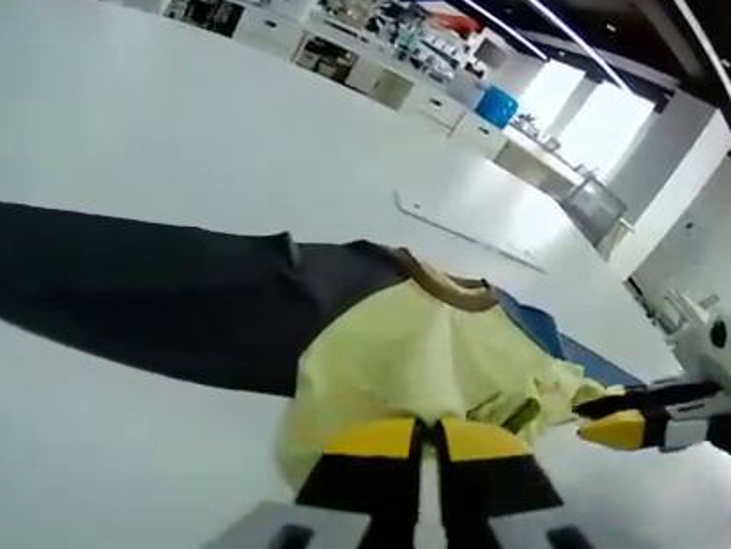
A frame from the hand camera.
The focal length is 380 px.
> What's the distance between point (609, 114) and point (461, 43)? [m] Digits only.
2.67
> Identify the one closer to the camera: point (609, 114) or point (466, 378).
point (466, 378)
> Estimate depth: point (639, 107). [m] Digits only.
4.00
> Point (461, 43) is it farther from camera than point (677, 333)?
yep
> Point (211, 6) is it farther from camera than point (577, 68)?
nope
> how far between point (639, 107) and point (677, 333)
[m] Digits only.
4.13
